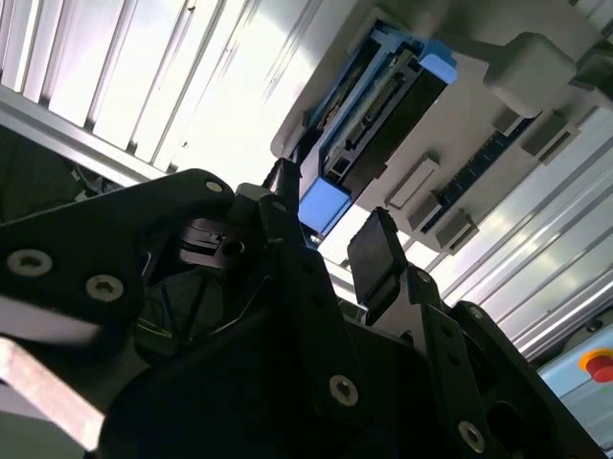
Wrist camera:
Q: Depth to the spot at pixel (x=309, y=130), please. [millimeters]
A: Roughly 285 mm
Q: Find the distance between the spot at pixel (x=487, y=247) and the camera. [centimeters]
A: Roughly 39.3 cm
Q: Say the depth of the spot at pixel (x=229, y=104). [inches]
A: Roughly 12.8 in
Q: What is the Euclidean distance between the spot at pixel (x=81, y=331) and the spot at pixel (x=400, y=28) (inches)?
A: Roughly 10.3 in
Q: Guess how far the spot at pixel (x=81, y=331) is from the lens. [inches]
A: Roughly 2.3 in
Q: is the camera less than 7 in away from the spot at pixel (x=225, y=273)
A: Yes
